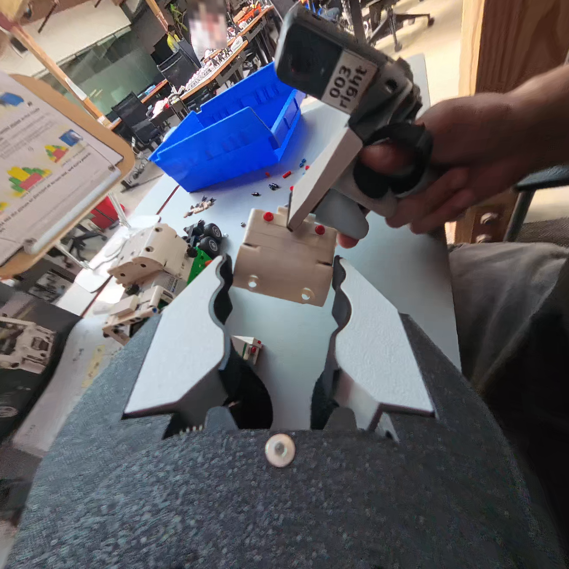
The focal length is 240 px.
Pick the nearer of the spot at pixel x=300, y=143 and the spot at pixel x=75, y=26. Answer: spot at pixel x=300, y=143
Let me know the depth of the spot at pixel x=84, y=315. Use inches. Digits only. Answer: 18.0
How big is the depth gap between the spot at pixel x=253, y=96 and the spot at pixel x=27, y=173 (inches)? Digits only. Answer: 5.0
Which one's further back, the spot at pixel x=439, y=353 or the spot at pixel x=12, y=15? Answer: spot at pixel x=12, y=15
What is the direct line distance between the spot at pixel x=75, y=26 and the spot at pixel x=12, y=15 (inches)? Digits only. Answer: 40.3
